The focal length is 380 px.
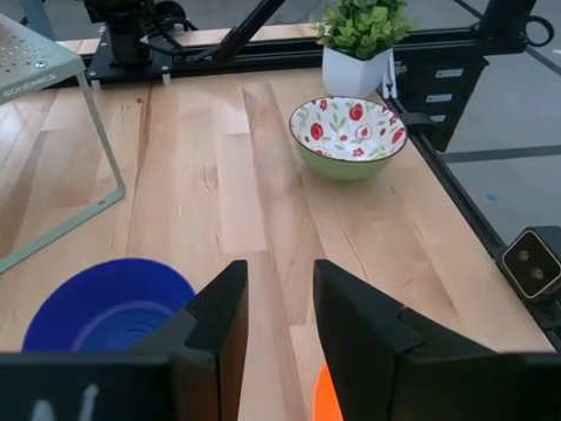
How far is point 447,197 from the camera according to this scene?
1.349 ft

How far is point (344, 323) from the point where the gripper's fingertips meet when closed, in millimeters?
32

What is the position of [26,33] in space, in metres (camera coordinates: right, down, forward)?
(-0.226, -0.158, 0.317)

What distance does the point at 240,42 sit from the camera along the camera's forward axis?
563mm

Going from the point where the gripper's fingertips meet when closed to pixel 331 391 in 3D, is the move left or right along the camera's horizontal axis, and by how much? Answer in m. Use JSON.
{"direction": "right", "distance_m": 0.031}

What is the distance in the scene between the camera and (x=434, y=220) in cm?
38.7

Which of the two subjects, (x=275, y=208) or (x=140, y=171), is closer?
(x=275, y=208)

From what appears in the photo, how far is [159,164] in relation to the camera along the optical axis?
1.420ft

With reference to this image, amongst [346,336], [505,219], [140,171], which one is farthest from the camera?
[505,219]

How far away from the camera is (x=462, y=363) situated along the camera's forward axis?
0.045 metres

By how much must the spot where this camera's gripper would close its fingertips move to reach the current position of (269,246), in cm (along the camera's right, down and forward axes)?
(-1.2, 1.3, 24.5)

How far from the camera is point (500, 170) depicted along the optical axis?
175.1cm

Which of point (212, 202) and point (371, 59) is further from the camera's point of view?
point (371, 59)

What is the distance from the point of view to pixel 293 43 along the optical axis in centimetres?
61.8

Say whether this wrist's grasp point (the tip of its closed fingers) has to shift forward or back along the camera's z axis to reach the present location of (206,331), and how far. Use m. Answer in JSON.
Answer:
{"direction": "back", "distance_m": 0.045}

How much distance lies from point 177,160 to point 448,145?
0.533m

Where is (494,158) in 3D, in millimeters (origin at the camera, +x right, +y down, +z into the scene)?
(975, -237, 1811)

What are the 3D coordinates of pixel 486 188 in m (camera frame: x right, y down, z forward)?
(0.861, -0.090, 1.660)

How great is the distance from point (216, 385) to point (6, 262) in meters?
0.361

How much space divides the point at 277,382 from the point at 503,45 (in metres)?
0.656

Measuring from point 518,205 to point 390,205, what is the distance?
4.811 ft

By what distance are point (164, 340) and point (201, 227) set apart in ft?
1.026

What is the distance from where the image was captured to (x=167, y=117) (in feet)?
1.640

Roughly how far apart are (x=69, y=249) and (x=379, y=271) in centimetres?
28.6

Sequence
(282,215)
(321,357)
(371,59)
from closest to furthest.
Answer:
(321,357), (282,215), (371,59)

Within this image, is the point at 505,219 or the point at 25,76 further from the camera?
the point at 505,219

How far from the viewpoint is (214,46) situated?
59.3 centimetres
